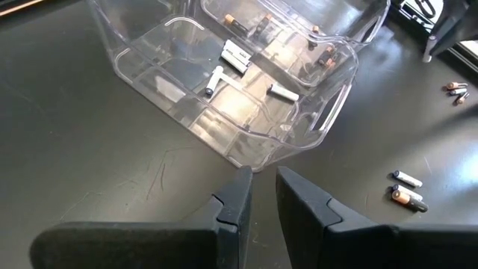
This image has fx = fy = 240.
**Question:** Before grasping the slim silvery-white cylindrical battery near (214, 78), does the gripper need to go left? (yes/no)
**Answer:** Yes

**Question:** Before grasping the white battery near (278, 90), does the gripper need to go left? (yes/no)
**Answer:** No

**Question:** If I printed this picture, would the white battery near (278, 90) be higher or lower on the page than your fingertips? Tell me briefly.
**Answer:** The white battery near (278, 90) is higher in the picture.

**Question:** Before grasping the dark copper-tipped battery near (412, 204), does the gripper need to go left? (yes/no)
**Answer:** No

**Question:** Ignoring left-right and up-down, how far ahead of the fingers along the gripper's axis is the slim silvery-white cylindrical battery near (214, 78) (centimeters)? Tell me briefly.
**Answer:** 22.8 centimetres more.

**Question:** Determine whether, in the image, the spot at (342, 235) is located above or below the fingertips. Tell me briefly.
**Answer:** The spot at (342, 235) appears below the fingertips in the image.

